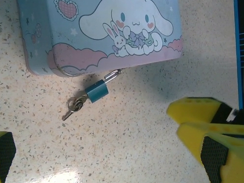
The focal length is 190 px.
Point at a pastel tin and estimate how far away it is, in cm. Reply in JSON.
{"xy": [93, 5], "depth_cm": 15.4}
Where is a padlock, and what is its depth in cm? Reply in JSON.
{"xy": [96, 91], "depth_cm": 22.3}
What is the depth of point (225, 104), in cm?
23.0
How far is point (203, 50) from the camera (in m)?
0.44
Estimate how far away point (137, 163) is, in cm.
28.4
